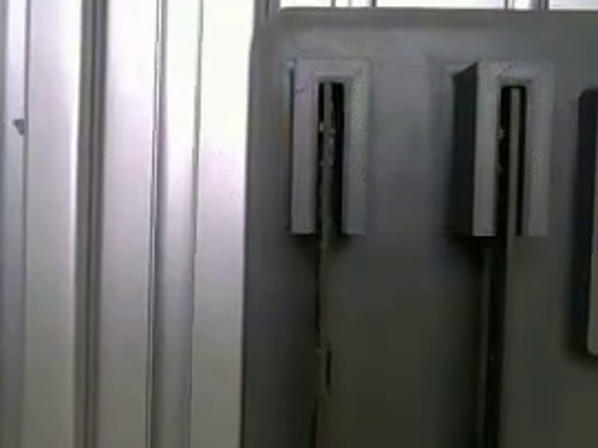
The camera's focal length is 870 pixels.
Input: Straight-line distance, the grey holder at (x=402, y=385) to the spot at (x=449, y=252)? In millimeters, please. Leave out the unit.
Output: 32
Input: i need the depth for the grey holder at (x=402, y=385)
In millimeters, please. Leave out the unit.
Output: 198
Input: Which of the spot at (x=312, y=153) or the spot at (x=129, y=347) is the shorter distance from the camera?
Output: spot at (x=312, y=153)
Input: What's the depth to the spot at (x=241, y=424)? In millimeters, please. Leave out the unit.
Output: 206
